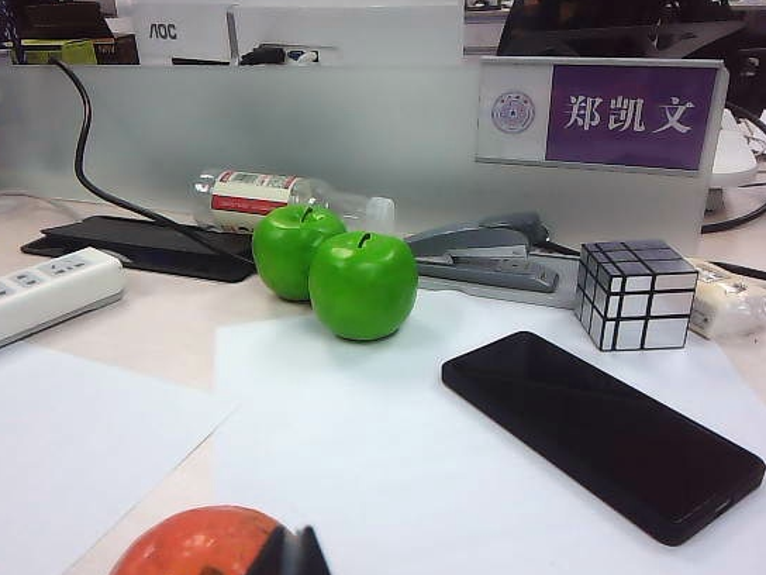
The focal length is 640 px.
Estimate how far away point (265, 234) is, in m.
0.510
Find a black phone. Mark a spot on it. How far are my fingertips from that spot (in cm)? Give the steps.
Where the fingertips would meet: pixel (292, 535), depth ≈ 9.6 cm
Black phone: pixel (600, 433), depth ≈ 34.8 cm
Forward = object depth - fingertip depth = 34.8 - 9.6 = 25.2 cm
Right of the fingertips ≈ 14.3 cm
Down from the fingertips ≈ 4.3 cm
Distance = √(forward² + right² + down²) = √(25.2² + 14.3² + 4.3²) = 29.3 cm
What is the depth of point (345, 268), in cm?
43.5
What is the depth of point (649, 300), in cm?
42.5
